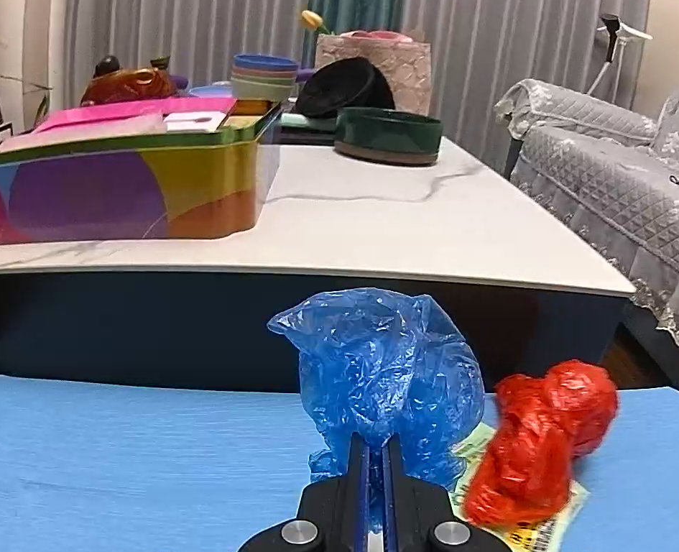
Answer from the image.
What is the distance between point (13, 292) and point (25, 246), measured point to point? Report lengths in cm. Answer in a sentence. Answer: As the crow flies, point (13, 292) to point (25, 246) is 3.9 cm.
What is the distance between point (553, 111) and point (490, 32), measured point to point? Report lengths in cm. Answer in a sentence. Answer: As the crow flies, point (553, 111) to point (490, 32) is 63.7 cm.
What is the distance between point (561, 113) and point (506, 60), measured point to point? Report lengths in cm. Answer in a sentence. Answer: As the crow flies, point (561, 113) to point (506, 60) is 58.2 cm.
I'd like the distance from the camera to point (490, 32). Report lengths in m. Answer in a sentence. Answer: From the lens, point (490, 32) is about 1.799 m away.
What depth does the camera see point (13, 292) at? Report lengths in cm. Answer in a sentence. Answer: Point (13, 292) appears at a camera distance of 26.0 cm.
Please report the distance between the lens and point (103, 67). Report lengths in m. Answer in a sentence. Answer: The estimated depth of point (103, 67) from the camera is 0.370 m.
